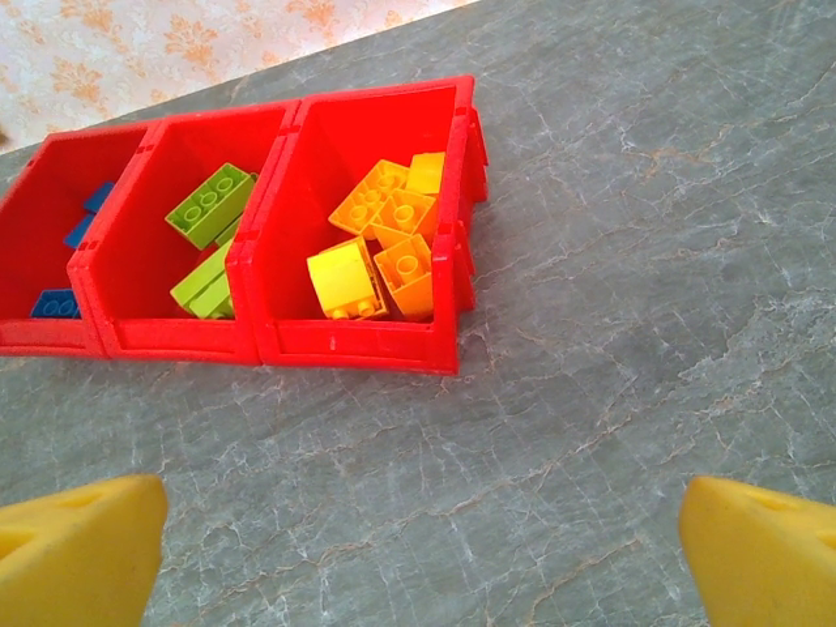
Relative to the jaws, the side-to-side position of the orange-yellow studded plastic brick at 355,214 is 4.7cm to the left.
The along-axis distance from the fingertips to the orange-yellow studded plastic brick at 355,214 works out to 27.8cm.
